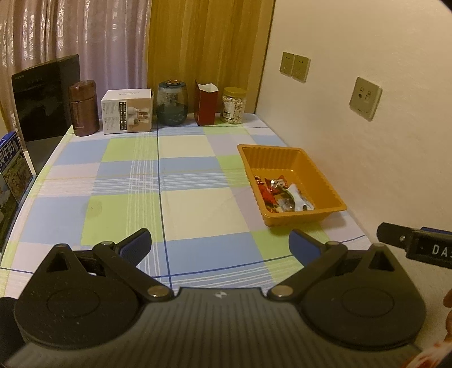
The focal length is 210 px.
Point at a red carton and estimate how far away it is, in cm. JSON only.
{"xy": [206, 105], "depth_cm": 75.2}
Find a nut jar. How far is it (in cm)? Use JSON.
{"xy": [233, 106], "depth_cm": 80.1}
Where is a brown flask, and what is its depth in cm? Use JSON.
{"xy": [83, 107], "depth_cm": 60.2}
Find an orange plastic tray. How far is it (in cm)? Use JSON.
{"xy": [325, 181], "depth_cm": 48.7}
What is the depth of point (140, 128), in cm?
70.6
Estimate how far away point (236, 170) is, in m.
0.595
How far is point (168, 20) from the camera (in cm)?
61.7
